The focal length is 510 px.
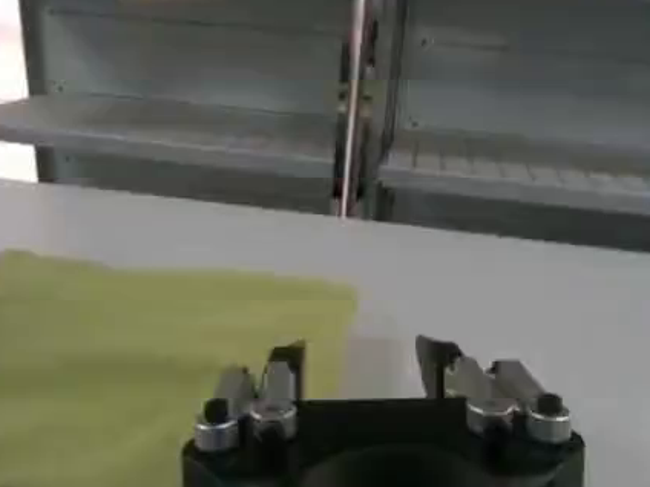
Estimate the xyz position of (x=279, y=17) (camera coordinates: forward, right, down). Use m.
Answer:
(1.262, -0.110, -0.556)

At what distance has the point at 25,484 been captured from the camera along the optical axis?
0.702 ft

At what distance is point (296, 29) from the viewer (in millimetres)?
1265

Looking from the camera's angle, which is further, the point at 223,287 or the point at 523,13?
the point at 523,13

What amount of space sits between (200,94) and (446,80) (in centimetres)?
64.5

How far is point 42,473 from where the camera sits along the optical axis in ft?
0.719

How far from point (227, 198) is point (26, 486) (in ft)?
4.047

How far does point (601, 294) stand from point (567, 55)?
0.956 m

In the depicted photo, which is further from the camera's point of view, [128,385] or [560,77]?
[560,77]

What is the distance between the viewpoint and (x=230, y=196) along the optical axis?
4.650 feet

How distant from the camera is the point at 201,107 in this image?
138.1 centimetres

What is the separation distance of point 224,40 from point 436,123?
22.72 inches

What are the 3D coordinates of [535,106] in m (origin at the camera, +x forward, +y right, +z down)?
(1.212, 0.515, -0.334)

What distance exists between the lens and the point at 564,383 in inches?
11.75

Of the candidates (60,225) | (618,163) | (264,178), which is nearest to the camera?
(60,225)

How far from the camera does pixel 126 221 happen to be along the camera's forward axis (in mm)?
486

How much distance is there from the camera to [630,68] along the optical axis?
1.137 metres

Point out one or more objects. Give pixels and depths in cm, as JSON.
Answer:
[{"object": "shirt", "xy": [88, 371], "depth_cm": 27.8}]
